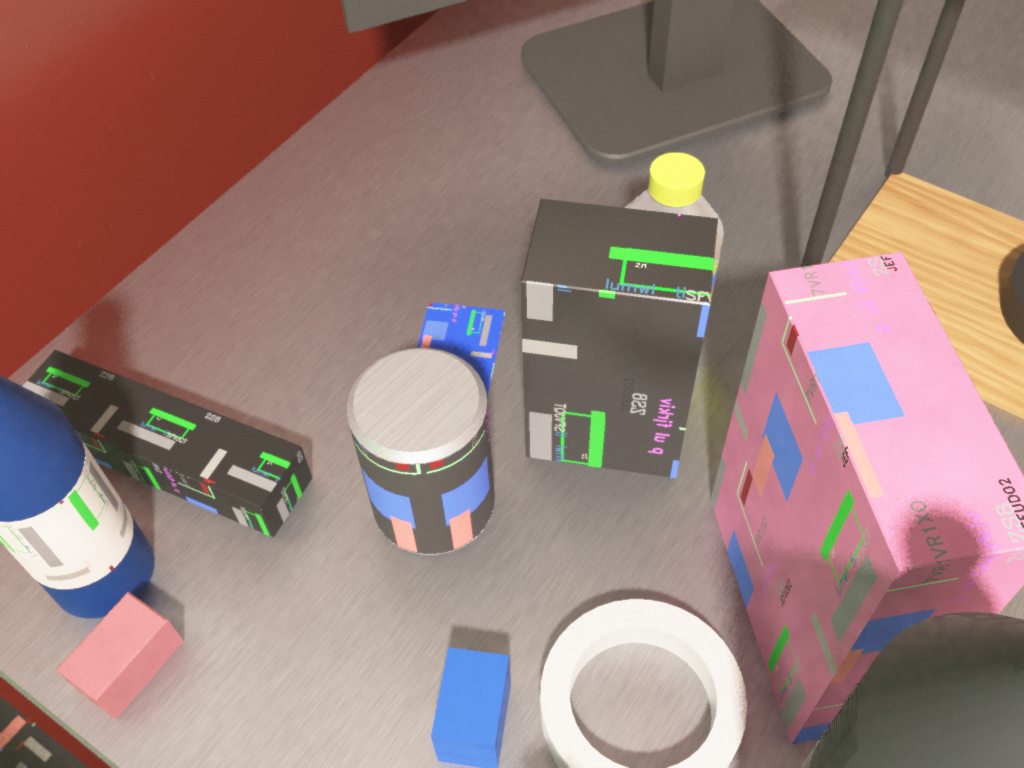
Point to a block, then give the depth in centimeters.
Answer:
(121, 655), 54.8 centimeters

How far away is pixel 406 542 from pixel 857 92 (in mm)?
353

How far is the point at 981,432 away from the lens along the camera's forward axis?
0.41 m

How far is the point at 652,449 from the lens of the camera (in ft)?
2.03

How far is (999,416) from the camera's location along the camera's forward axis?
660mm

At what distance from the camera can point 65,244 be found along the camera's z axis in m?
0.85

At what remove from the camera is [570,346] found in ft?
1.81

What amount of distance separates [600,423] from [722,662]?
0.15 metres

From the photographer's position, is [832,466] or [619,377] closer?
[832,466]

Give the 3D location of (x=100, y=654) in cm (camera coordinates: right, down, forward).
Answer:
(-21.7, 14.3, 54.8)

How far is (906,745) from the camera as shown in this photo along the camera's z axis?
299mm

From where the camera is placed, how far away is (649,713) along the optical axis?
1.821ft

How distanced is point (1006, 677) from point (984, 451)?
5.90 inches

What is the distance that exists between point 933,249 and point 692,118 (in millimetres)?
210

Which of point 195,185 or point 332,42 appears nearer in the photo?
point 195,185

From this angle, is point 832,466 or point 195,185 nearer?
point 832,466

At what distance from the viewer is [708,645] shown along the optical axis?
551 mm

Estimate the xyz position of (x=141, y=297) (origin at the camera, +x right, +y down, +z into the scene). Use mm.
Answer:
(-263, -61, 738)
